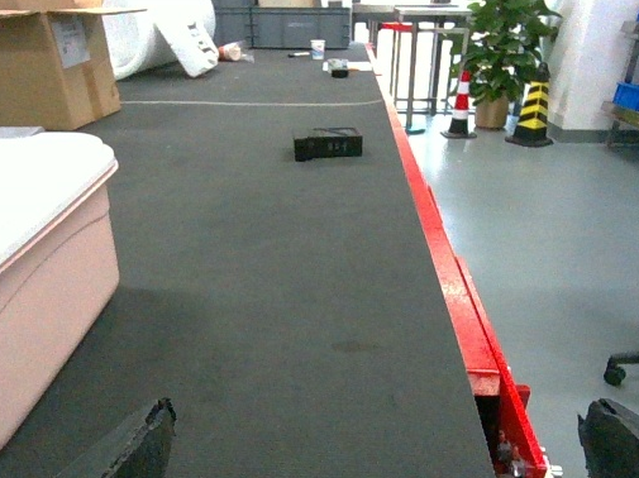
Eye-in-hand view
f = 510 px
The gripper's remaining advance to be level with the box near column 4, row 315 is 0.20 metres.
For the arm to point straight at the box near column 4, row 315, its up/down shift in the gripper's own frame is 0.11 metres down.
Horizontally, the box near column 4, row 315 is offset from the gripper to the left.
